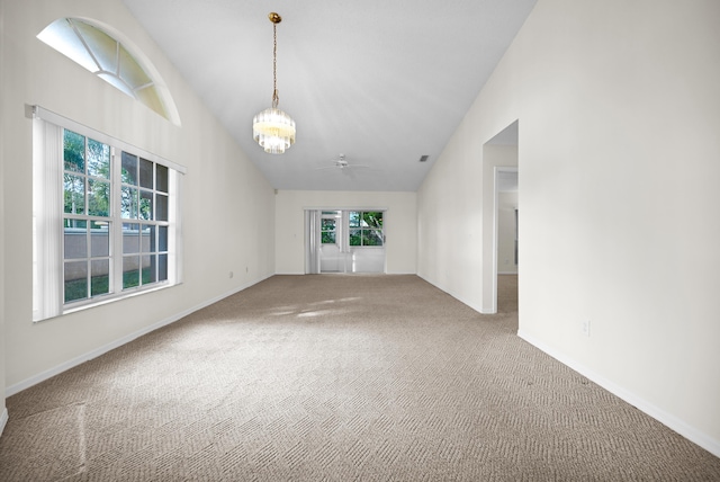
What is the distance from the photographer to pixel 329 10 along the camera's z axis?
10.8 feet

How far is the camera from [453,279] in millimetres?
5723

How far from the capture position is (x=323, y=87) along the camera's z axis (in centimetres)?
475

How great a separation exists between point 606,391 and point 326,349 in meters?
2.13

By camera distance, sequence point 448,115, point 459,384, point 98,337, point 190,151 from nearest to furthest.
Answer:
point 459,384 < point 98,337 < point 190,151 < point 448,115

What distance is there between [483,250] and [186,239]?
3.95 metres

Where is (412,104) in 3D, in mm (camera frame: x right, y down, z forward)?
(812, -2122, 5086)

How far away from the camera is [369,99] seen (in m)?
5.03

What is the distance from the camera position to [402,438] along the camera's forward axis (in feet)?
5.45

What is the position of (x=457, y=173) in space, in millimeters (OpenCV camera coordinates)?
(1656, -1139, 5574)

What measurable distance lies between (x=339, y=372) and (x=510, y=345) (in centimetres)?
177

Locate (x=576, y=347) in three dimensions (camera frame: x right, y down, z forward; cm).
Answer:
(172, 84, 260)

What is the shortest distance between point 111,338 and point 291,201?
21.2 ft

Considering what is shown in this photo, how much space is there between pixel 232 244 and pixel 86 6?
377 cm

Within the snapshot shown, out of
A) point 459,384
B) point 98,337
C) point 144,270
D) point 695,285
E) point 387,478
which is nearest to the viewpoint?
point 387,478

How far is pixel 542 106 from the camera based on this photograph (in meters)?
3.08

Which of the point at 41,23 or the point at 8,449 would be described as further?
the point at 41,23

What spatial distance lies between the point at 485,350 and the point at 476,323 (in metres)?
0.96

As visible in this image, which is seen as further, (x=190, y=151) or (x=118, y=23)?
(x=190, y=151)

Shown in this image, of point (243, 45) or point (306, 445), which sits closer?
point (306, 445)

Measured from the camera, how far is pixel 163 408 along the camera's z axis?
77.0 inches

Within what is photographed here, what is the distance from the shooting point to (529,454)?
1.55 meters

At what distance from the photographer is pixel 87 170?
2.79 metres
